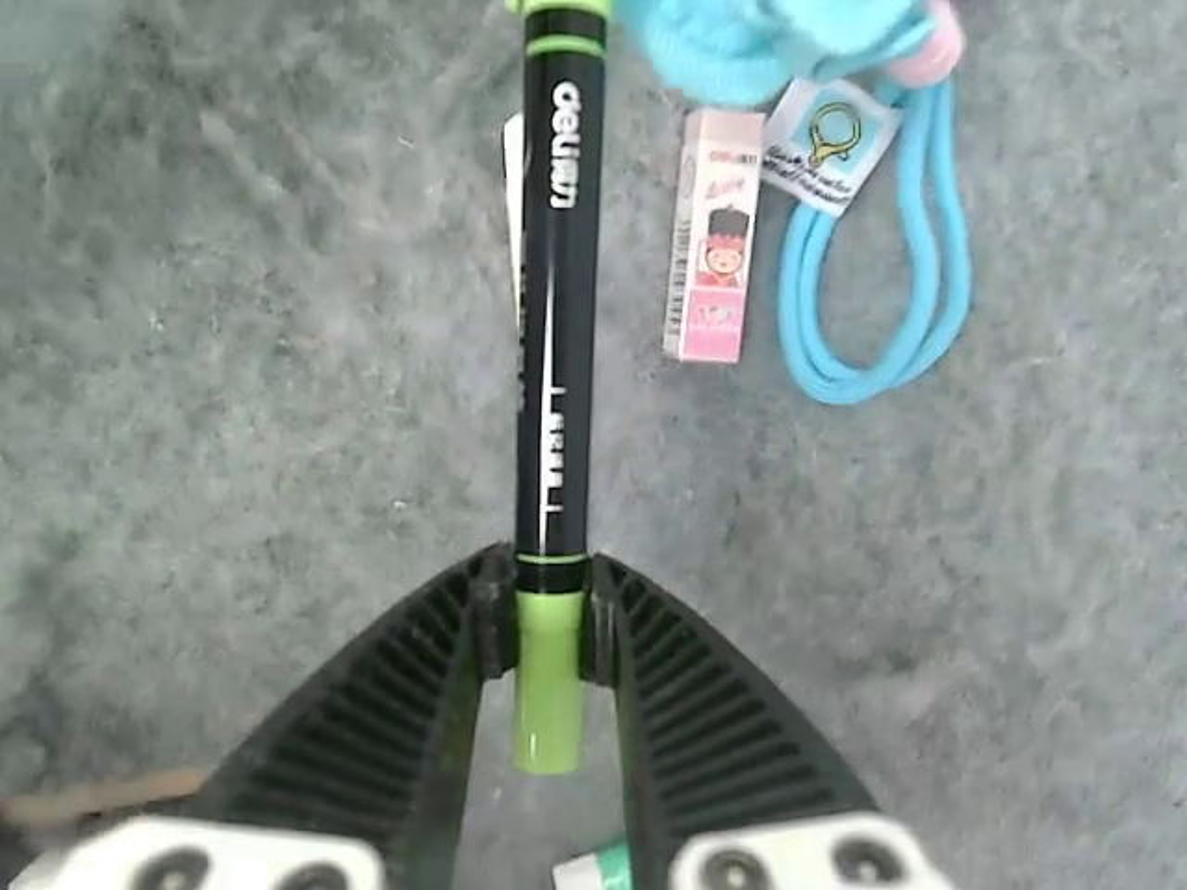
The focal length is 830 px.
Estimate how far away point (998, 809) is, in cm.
25.8
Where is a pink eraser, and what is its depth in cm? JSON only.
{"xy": [724, 139], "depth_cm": 20.0}
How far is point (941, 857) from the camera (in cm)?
25.8
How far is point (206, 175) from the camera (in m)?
0.200
